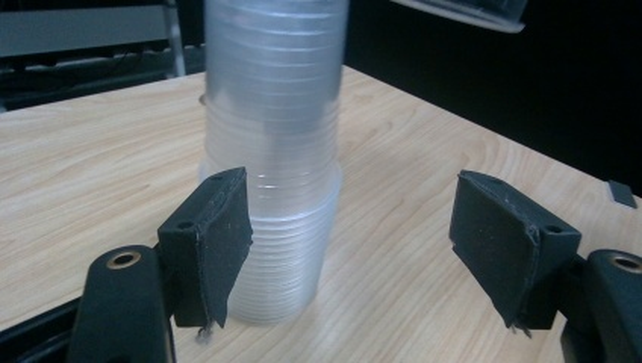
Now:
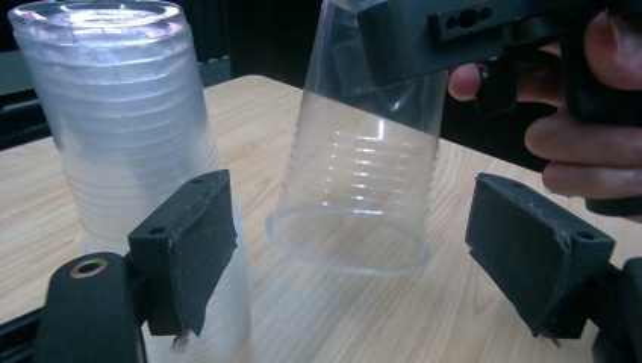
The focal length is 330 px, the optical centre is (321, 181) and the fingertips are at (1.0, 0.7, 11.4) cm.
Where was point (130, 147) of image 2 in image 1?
[270, 95]
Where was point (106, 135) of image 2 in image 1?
[255, 81]
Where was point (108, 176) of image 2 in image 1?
[246, 117]
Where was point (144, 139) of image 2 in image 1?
[283, 91]
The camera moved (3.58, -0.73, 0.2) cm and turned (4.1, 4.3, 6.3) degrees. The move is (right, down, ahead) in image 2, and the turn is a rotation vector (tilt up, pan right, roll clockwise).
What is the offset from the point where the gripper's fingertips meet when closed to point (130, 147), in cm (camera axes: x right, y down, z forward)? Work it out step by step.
Same point in image 1: (270, 95)
Lens distortion: small
Corrected for the turn = (270, 95) rotated by (-4.1, -4.3, -6.3) degrees = (237, 126)
Disparity in x = 237 - 130 = 107 px
Pixels from centre = 237 - 321 = -84 px
Depth = (focal length · move right - pixels from centre · move ahead) / disparity = (330 · 3.58 - (-84) · 0.2) / 107 = (1181.4 - (-16.8)) / 107 = 1198.2 / 107 = 11.2 cm
Right of the camera = (x - centre x) · depth / focal length = (130 - 321) · 11.2 / 330 = -6.5 cm
Down from the camera = (y - centre y) · depth / focal length = (147 - 181) · 11.2 / 330 = -1.2 cm
From the fingertips = (right, down, depth) - fingertips = (-6.5, -1.2, 11.2) - (1.0, 0.7, 11.4) = (-7.5, -1.9, -0.2) cm
Between the fingers? no
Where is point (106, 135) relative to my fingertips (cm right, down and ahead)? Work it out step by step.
Same point in image 1: (255, 81)
Lens distortion: small
Corrected for the turn = (255, 81) rotated by (-4.1, -4.3, -6.3) degrees = (221, 114)
Disparity in x = 221 - 106 = 115 px
Pixels from centre = 221 - 321 = -100 px
Depth = (focal length · move right - pixels from centre · move ahead) / disparity = (330 · 3.58 - (-100) · 0.2) / 115 = (1181.4 - (-20)) / 115 = 1201.4 / 115 = 10.4 cm
Right of the camera = (x - centre x) · depth / focal length = (106 - 321) · 10.4 / 330 = -6.8 cm
Down from the camera = (y - centre y) · depth / focal length = (135 - 181) · 10.4 / 330 = -1.4 cm
From the fingertips = (right, down, depth) - fingertips = (-6.8, -1.4, 10.4) - (1.0, 0.7, 11.4) = (-7.8, -2.1, -1.0) cm
Between the fingers? no
